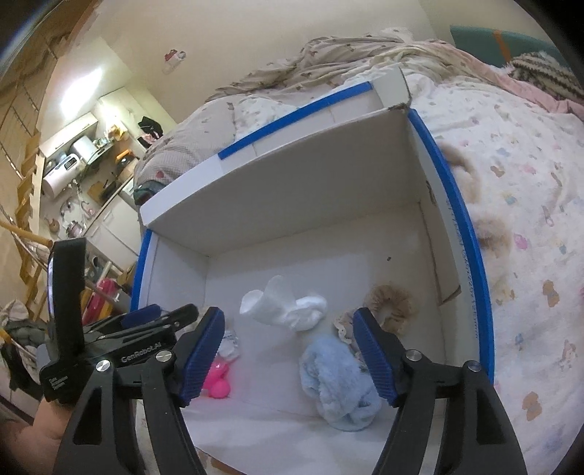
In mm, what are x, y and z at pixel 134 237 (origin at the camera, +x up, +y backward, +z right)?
(194, -2201, -1846)

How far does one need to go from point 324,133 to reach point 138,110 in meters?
3.750

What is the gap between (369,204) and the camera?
21.6 cm

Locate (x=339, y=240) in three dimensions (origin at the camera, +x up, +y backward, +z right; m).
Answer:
(0.015, -0.244, 0.054)

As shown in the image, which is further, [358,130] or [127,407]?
[358,130]

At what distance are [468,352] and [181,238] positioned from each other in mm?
340

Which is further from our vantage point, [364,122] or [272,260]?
[272,260]

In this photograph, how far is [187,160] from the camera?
0.566 m

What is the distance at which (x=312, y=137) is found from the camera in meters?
0.147

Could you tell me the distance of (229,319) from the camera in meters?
0.289

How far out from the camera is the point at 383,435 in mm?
122

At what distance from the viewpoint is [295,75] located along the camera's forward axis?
1.028 m

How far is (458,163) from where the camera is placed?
8.26 inches

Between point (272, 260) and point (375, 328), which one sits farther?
point (272, 260)

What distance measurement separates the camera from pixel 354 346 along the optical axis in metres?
0.162

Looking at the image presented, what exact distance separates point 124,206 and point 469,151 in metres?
3.001

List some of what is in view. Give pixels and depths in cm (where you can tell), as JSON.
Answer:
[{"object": "patterned bedsheet", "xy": [529, 219]}, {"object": "light blue plush", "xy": [336, 380], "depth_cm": 13.8}, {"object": "white sock", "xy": [288, 305], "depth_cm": 15.1}, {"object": "tan scrunchie", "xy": [392, 307], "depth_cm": 18.1}]

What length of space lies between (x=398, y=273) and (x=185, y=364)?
0.191 m
